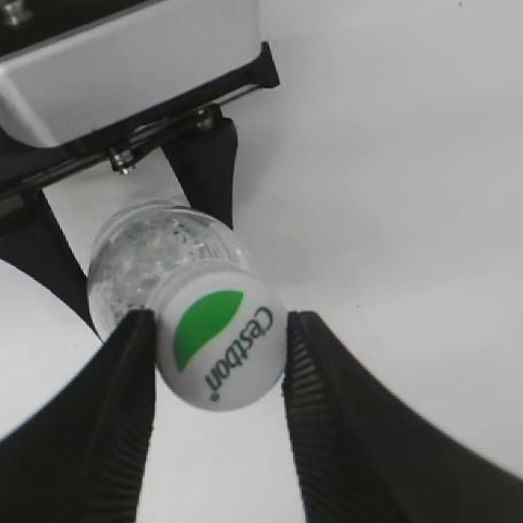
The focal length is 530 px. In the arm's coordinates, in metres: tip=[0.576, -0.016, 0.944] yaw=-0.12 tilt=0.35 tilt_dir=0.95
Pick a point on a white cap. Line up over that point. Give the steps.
White cap: pixel (220, 350)
Spot straight below the gripper: (222, 353)
Offset right in the picture ≈ -0.003 m
Offset up in the picture ≈ 0.005 m
Picture right, in the arm's axes = (cos(yaw), sin(yaw)) = (cos(-0.12), sin(-0.12)) = (0.993, -0.120)
Picture up, in the arm's axes = (-sin(yaw), cos(yaw)) = (0.120, 0.993)
Move = offset right × picture right + offset up × picture up = -0.003 × (0.993, -0.120) + 0.005 × (0.120, 0.993) = (-0.002, 0.005) m
Target = tip + move = (0.576, -0.016) + (-0.002, 0.005) = (0.574, -0.011) m
Length of the move = √((-0.002)² + 0.005²) = 0.005 m
Lined up before the move (within 0.02 m)? 0.005 < 0.02, so yes
